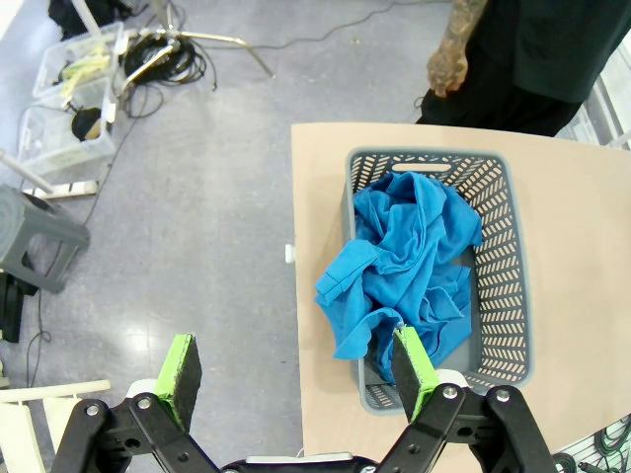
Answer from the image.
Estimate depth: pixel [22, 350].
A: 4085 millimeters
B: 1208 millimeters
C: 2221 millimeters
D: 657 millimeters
B
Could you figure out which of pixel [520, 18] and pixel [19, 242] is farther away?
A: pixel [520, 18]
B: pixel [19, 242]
B
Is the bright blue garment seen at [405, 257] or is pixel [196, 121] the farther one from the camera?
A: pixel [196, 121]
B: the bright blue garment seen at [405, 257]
A
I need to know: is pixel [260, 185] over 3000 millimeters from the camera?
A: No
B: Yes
A
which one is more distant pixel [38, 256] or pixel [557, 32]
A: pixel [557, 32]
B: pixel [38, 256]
B
